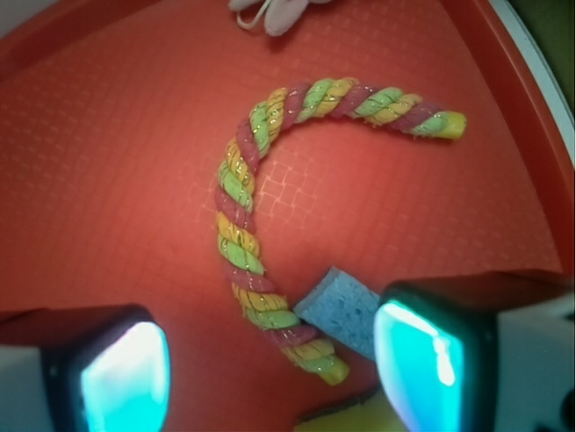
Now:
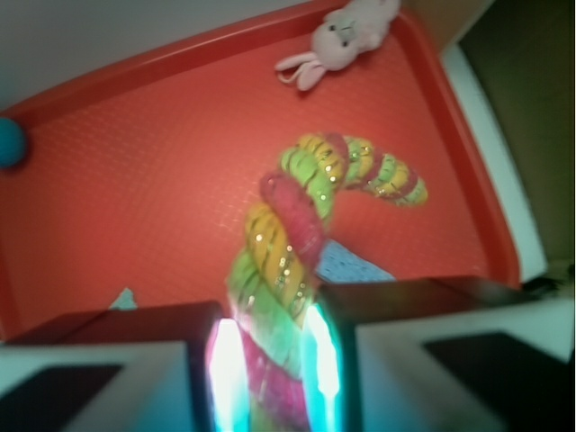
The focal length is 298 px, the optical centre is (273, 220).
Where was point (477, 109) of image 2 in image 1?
[533, 56]
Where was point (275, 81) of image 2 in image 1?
[233, 28]
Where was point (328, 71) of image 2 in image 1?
[310, 5]
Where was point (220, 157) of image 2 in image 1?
[154, 155]
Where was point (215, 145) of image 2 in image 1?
[145, 136]
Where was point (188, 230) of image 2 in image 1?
[114, 273]
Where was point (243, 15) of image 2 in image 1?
out of view
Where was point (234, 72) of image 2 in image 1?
[168, 22]
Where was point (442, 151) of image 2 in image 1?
[496, 119]
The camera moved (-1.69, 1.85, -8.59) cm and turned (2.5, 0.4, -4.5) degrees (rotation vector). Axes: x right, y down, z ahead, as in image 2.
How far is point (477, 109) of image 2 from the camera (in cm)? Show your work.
Match in image 1: (533, 56)
Lens distortion: too large to triangulate
Estimated depth: about 25.0 cm
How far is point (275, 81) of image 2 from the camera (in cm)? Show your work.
Match in image 1: (233, 28)
Lens distortion: too large to triangulate
Estimated depth: about 24.4 cm
